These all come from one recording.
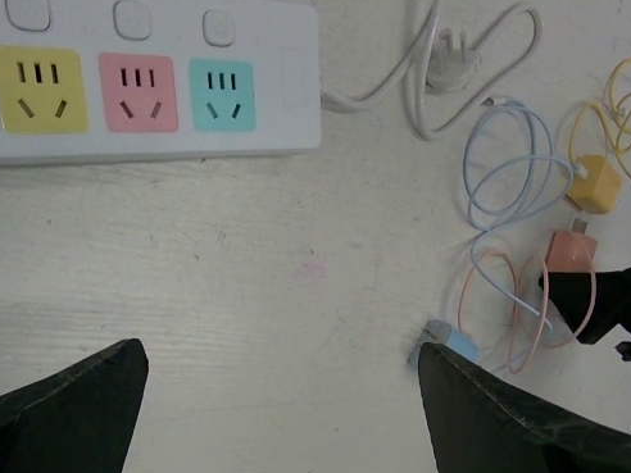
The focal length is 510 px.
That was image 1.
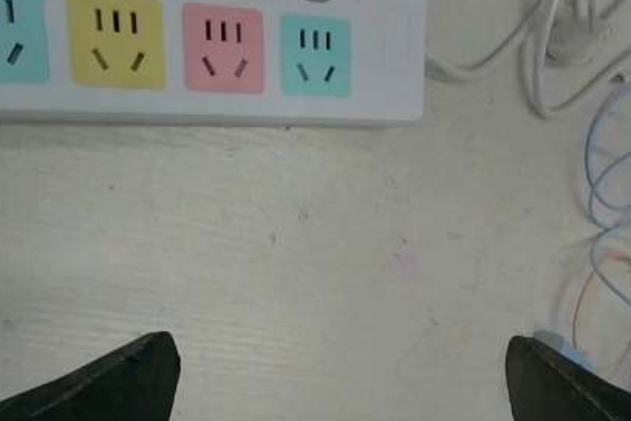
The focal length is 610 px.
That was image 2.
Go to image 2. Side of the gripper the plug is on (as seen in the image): right
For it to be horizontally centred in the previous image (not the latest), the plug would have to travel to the left.
